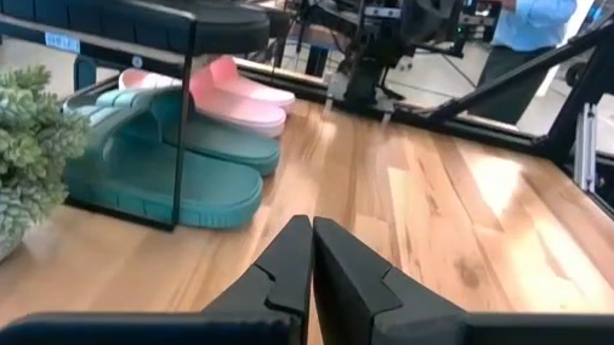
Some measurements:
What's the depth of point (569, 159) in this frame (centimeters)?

71.2

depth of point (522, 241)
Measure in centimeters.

45.0

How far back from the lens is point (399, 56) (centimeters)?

66.7

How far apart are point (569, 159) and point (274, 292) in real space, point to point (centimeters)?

79.8

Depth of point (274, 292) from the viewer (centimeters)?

6.4

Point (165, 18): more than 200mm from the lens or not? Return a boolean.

true

